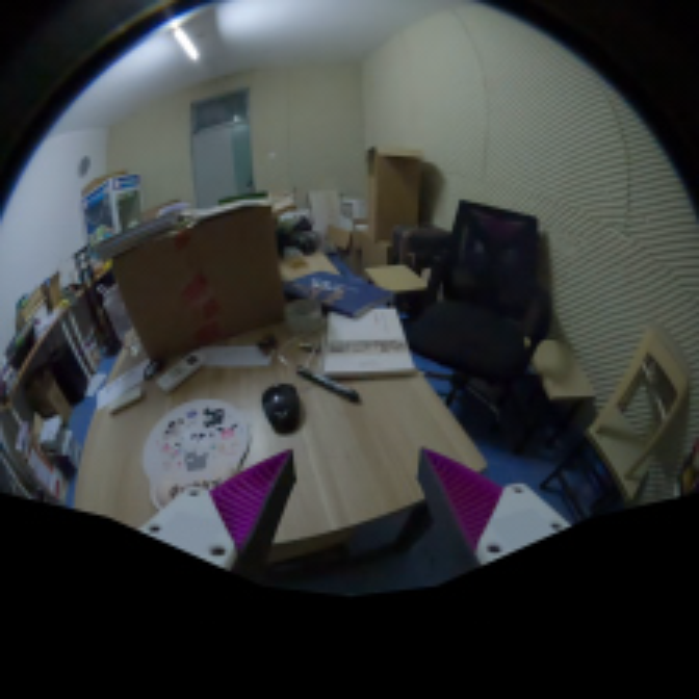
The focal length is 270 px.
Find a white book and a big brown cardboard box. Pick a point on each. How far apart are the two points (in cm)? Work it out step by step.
White book: at (376, 344), depth ≈ 59.1 cm
Big brown cardboard box: at (213, 279), depth ≈ 57.4 cm
Offset across the image ≈ 40.8 cm
Depth offset = 59.1 − 57.4 = 1.7 cm
Distance = √(offset across the image² + depth offset²) = √(40.8² + 1.7²) = 40.8 cm
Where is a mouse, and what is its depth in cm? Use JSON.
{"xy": [279, 404], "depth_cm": 44.5}
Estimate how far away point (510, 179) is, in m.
1.147
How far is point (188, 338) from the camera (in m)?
0.620
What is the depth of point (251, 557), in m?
0.069
